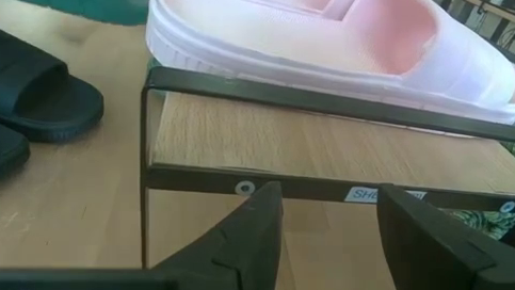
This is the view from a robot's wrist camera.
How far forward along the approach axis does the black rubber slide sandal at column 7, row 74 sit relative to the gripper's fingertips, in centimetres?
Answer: 20.4 centimetres.
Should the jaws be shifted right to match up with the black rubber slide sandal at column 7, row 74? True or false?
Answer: False.
